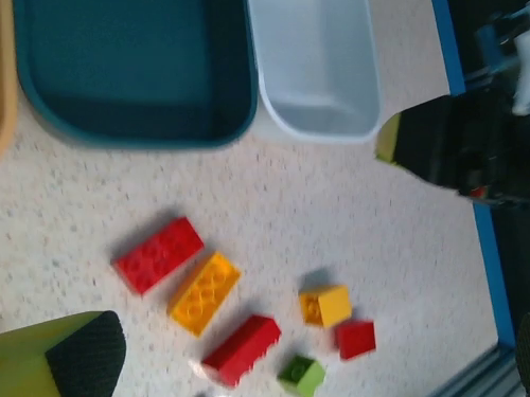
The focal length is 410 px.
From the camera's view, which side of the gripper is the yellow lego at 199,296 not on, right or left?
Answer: right
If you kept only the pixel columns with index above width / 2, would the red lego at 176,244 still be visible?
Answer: no
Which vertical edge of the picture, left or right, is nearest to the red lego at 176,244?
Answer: left
